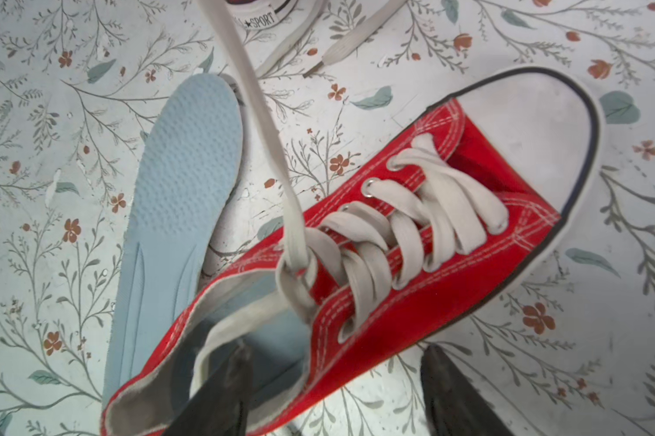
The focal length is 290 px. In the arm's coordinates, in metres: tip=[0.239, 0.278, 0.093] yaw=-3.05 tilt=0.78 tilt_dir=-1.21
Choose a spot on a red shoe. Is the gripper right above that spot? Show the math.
Red shoe: at (443, 221)
Going straight down, the gripper lands at: (350, 351)
Error right in the image: about 0.039 m
Error up in the image: about 0.048 m
Image right, in the arm's axes = (cos(yaw), sin(yaw)) = (cos(-3.05), sin(-3.05)) = (-0.996, -0.091)
Image up, in the arm's axes = (-sin(yaw), cos(yaw)) = (0.091, -0.996)
Move = error right * image right + error up * image up = 0.039 * (-0.996, -0.091) + 0.048 * (0.091, -0.996) = (-0.034, -0.051) m
New position = tip + move = (0.239, 0.278) + (-0.034, -0.051) = (0.205, 0.227) m
Distance to move = sqrt((-0.034)^2 + (-0.051)^2) = 0.061 m
Lined up (within 0.02 m)? 0.061 >= 0.02, so no
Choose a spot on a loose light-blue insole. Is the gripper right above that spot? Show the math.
Loose light-blue insole: at (180, 194)
Going straight down, the gripper lands at: (350, 351)
Error right in the image: about -0.133 m
Error up in the image: about 0.081 m
Image right, in the arm's axes = (cos(yaw), sin(yaw)) = (cos(-3.05), sin(-3.05)) = (-0.996, -0.091)
Image up, in the arm's axes = (-sin(yaw), cos(yaw)) = (0.091, -0.996)
Move = error right * image right + error up * image up = -0.133 * (-0.996, -0.091) + 0.081 * (0.091, -0.996) = (0.140, -0.069) m
New position = tip + move = (0.239, 0.278) + (0.140, -0.069) = (0.379, 0.209) m
Distance to move = sqrt(0.140^2 + (-0.069)^2) = 0.156 m
Lined up (within 0.02 m)? 0.156 >= 0.02, so no
